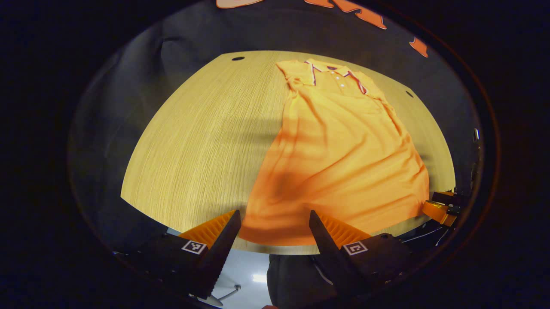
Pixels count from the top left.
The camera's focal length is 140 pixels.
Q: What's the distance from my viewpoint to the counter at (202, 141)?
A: Somewhere near 0.207 meters.
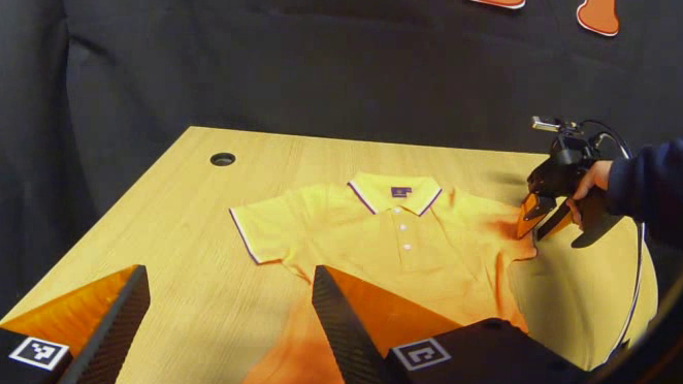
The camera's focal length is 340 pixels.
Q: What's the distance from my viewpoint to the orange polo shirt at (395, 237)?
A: Somewhere near 0.543 meters.
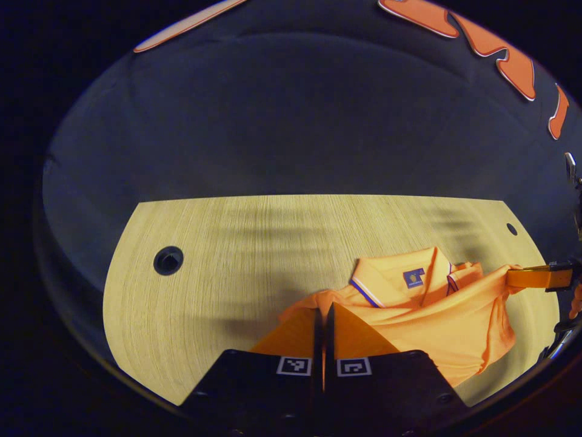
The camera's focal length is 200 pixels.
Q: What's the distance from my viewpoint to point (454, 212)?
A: Somewhere near 0.361 meters.
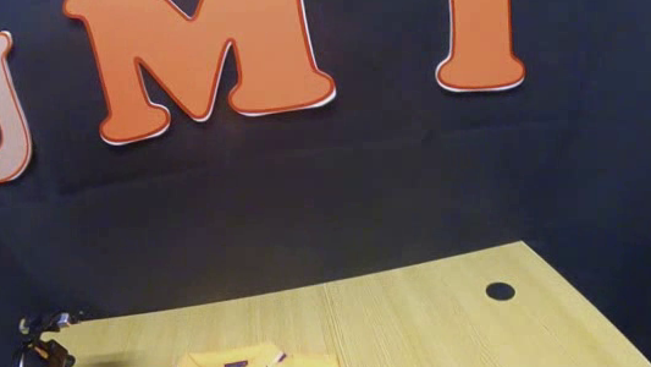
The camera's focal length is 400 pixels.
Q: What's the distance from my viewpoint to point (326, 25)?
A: Somewhere near 0.499 meters.
